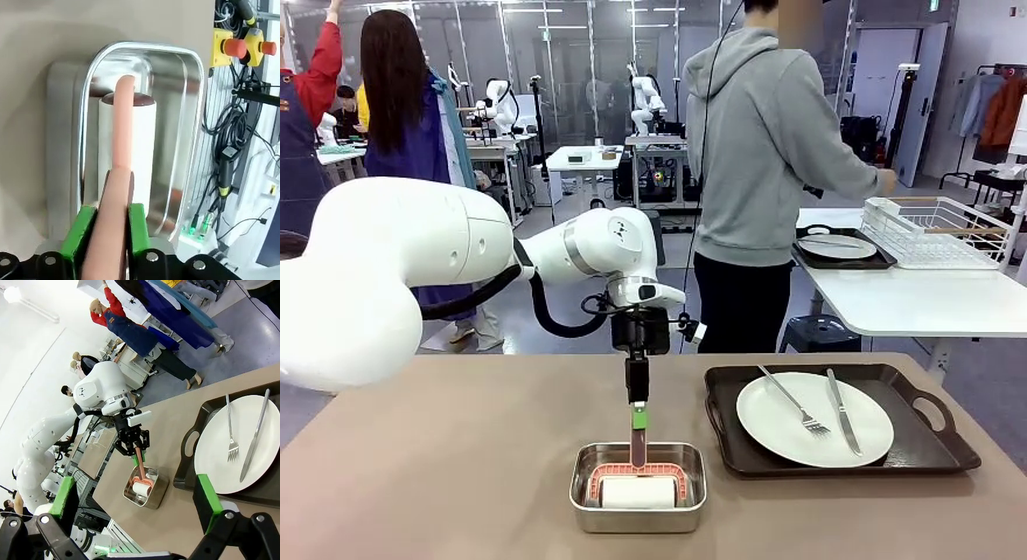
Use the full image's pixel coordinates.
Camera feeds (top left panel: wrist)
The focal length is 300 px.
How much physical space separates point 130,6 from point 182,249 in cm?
58.6

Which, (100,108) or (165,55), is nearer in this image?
(100,108)

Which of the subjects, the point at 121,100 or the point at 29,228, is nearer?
the point at 121,100

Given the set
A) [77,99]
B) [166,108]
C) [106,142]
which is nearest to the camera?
[77,99]

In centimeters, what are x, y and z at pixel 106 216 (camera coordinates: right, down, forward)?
(-1.6, 3.6, 13.7)

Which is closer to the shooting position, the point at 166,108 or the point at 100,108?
the point at 100,108

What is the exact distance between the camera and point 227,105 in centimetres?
77.3

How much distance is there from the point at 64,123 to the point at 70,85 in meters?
0.03

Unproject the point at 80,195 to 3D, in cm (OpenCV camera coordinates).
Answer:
(-3.5, 3.3, 17.2)

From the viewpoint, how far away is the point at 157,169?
289mm

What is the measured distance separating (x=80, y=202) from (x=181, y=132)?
0.406 feet

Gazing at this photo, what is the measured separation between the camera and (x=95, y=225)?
0.438ft

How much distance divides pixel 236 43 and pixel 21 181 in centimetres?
47.7

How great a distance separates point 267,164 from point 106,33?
1.05 m

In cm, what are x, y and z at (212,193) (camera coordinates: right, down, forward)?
(21.6, 15.7, 85.7)

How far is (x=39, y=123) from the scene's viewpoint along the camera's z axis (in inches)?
7.89

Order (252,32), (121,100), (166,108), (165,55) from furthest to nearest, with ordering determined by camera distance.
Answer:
(252,32) → (166,108) → (165,55) → (121,100)

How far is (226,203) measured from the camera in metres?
0.95

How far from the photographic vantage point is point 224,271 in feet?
0.33

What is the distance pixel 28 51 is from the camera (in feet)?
0.58

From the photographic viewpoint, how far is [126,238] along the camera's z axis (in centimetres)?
12.9

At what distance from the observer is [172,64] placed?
0.798 ft

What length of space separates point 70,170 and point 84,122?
35mm
